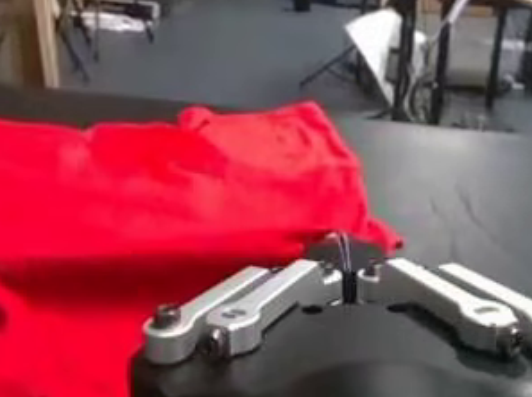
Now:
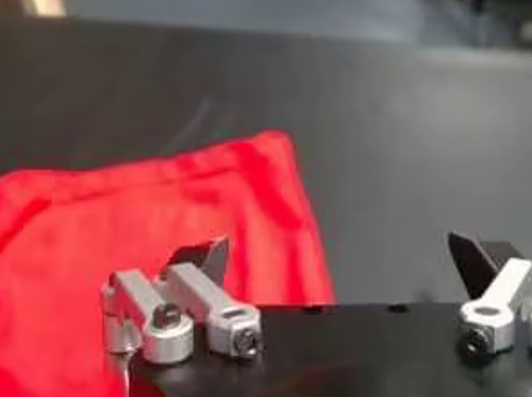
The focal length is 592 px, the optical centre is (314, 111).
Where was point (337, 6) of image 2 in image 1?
hidden
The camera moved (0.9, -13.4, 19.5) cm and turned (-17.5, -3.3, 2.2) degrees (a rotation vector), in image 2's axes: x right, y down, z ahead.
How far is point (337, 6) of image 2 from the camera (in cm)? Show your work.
Same point in image 1: hidden, so can't triangulate
Depth by eye ≈ 216.6 cm
